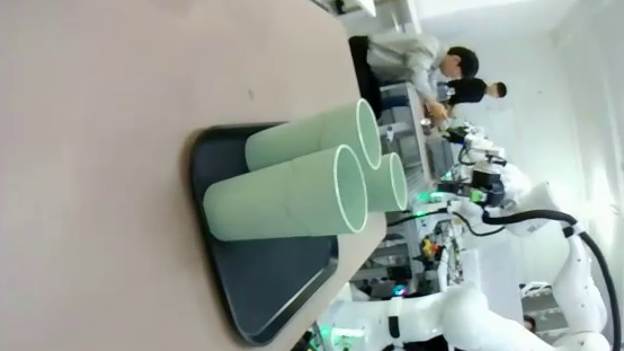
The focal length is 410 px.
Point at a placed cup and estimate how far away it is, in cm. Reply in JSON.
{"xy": [312, 194], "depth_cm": 36.1}
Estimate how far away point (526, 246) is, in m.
5.062
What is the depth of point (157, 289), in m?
0.344
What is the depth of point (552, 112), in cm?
464.0
